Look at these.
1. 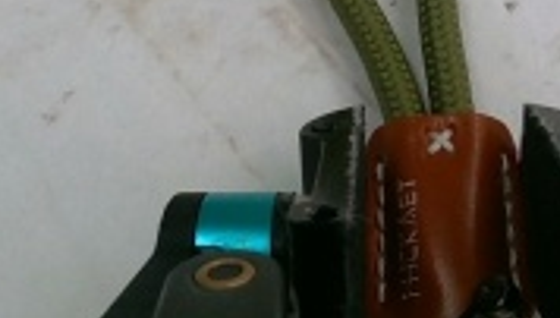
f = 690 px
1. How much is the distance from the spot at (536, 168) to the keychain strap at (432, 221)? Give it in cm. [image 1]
1.5 cm
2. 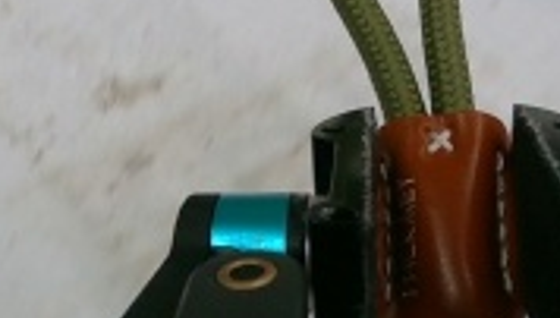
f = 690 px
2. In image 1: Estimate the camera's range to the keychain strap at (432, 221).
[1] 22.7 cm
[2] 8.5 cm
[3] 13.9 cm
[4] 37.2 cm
2
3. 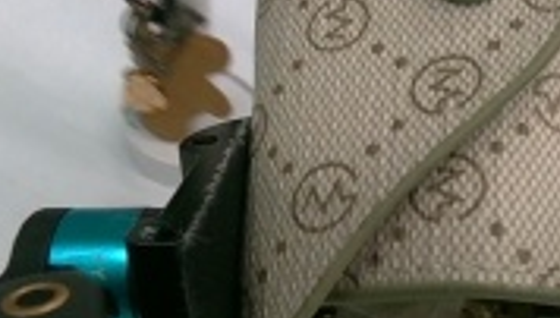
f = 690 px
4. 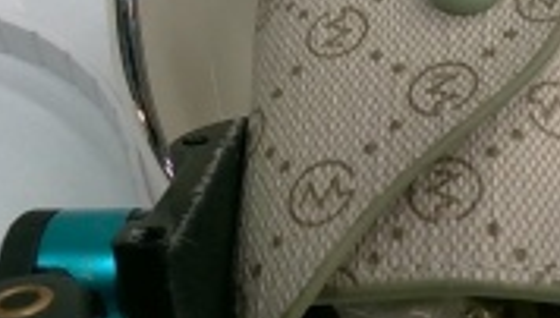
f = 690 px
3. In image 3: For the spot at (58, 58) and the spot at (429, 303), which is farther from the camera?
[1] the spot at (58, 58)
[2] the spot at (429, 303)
1
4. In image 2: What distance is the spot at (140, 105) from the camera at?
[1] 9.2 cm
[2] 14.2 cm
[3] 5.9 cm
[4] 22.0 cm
4
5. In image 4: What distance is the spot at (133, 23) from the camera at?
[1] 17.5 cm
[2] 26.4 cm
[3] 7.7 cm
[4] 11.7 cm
4
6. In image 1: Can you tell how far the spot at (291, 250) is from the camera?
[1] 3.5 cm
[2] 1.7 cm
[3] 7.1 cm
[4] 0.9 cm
3
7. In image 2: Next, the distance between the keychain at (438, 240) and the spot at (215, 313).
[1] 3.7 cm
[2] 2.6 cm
1
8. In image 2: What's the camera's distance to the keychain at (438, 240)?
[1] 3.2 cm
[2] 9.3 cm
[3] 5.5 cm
2
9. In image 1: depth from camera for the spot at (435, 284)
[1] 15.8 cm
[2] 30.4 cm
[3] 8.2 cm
3
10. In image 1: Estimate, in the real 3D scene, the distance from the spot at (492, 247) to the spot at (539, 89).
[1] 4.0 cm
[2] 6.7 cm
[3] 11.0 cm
1
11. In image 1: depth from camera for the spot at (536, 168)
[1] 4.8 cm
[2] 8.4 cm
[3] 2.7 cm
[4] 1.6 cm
2
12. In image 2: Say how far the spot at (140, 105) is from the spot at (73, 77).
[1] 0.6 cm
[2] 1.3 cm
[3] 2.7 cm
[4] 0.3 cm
3
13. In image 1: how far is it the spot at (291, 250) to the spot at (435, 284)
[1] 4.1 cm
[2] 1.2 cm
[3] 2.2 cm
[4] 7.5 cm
3
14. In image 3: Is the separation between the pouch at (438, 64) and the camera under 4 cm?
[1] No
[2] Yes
1
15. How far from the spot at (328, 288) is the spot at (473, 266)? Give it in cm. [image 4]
1.8 cm
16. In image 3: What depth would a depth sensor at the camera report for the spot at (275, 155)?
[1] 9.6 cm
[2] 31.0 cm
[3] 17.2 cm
1
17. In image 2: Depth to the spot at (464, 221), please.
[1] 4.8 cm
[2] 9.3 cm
2
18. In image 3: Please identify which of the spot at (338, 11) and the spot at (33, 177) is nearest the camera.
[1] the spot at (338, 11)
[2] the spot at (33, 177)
1
